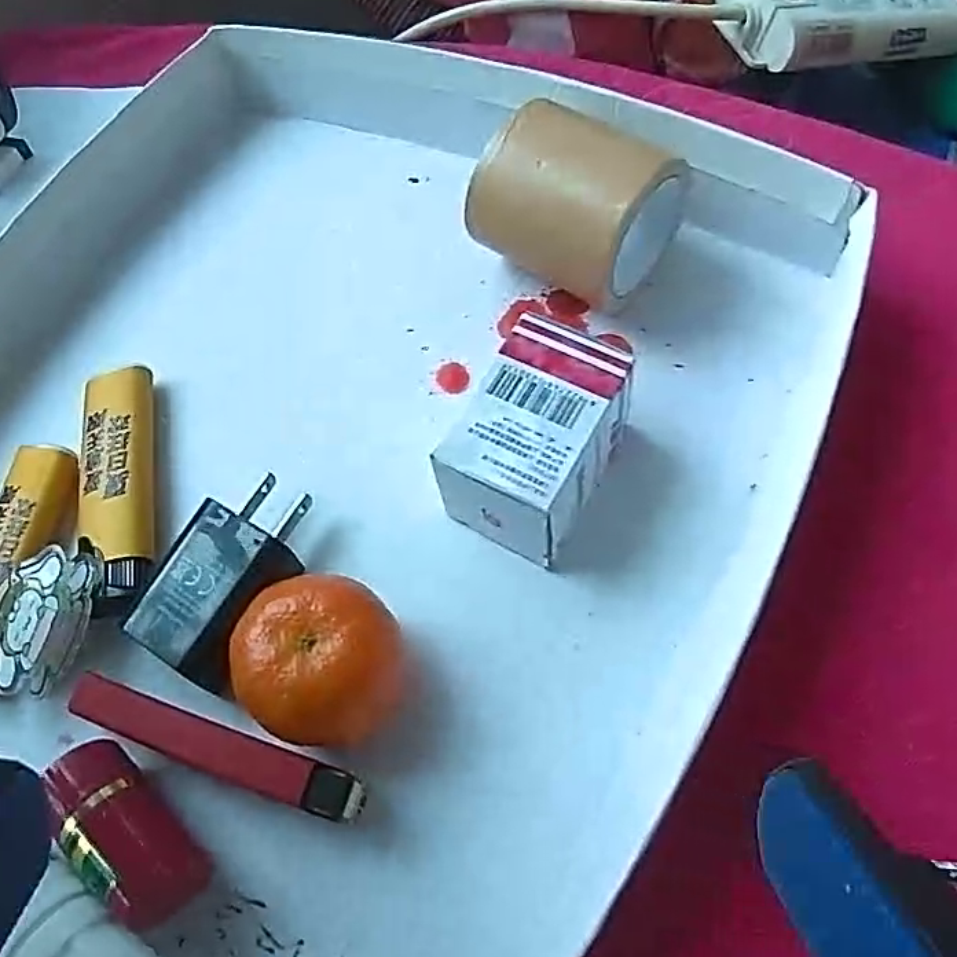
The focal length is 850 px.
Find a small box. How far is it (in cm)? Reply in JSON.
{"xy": [531, 446], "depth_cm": 19.4}
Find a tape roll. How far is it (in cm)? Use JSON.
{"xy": [568, 197], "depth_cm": 21.3}
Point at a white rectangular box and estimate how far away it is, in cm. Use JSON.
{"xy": [256, 234], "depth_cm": 28.4}
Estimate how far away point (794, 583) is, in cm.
20.3
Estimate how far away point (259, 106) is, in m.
0.311
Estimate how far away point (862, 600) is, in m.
0.197
